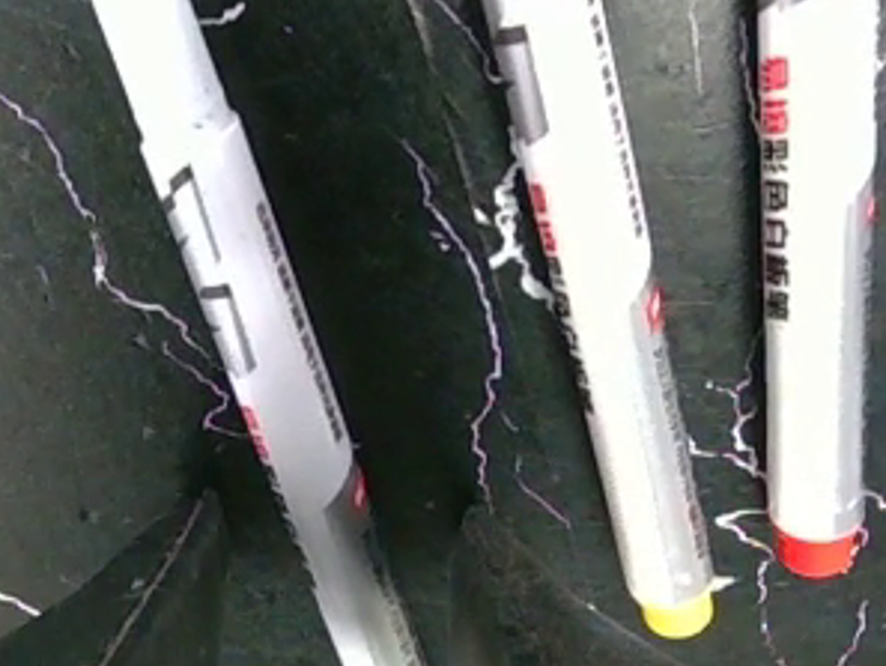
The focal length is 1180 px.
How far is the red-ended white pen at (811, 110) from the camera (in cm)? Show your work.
Real size ≈ 1.0 cm
Edge pixels: (759, 110), (875, 110)
Size in the image = 875 - 759 = 116 px
Depth = focal length × real size / size in the image = 1180 × 1.0 / 116 = 10.2 cm
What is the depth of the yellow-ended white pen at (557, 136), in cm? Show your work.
Real size ≈ 1.1 cm
Edge pixels: (514, 146), (624, 123)
Size in the image = √((624 - 514)² + (146 - 123)²) = 112 px
Depth = focal length × real size / size in the image = 1180 × 1.1 / 112 = 11.6 cm
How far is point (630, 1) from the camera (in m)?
0.110
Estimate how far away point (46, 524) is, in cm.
14.9
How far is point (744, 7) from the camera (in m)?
0.110
